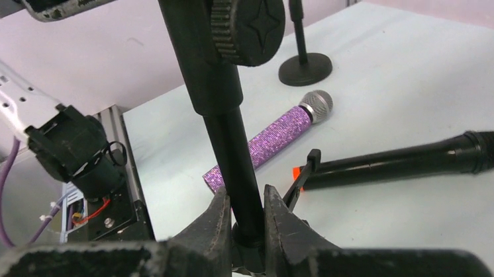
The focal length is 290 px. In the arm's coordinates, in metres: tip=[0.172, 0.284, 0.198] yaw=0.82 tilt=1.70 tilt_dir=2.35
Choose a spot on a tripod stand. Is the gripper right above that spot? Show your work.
Tripod stand: pixel (233, 152)
Where the gripper would land: (250, 192)
Offset right in the image ~ 0.005 m, ignoring height (the point only appears left of the landing spot because of the viewpoint)
Offset up in the image ~ -0.016 m, ignoring height (the point only appears above the landing spot because of the viewpoint)
Image right, in the arm's axes = (cos(yaw), sin(yaw)) = (cos(0.82), sin(0.82)) = (0.682, 0.731)
Image up, in the arm's axes = (-sin(yaw), cos(yaw)) = (-0.731, 0.682)
Move = offset right * image right + offset up * image up = 0.005 * (0.682, 0.731) + (-0.016) * (-0.731, 0.682) = (0.015, -0.007) m
Goal = tip + move = (0.172, 0.284) + (0.015, -0.007) = (0.187, 0.277) m
Distance to move = sqrt(0.015**2 + (-0.007)**2) = 0.017 m
Lined up (within 0.02 m)? 0.017 < 0.02, so yes
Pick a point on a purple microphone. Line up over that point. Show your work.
Purple microphone: pixel (266, 141)
Where the gripper would land: (250, 192)
Offset right in the image ~ -0.018 m, ignoring height (the point only appears right of the landing spot because of the viewpoint)
Offset up in the image ~ 0.225 m
Image right, in the arm's axes = (cos(yaw), sin(yaw)) = (cos(0.82), sin(0.82)) = (0.682, 0.731)
Image up, in the arm's axes = (-sin(yaw), cos(yaw)) = (-0.731, 0.682)
Move = offset right * image right + offset up * image up = -0.018 * (0.682, 0.731) + 0.225 * (-0.731, 0.682) = (-0.177, 0.140) m
Goal = tip + move = (0.172, 0.284) + (-0.177, 0.140) = (-0.005, 0.424) m
Distance to move = sqrt((-0.177)**2 + 0.140**2) = 0.226 m
Already lined up (within 0.02 m)? 0.226 >= 0.02, so no
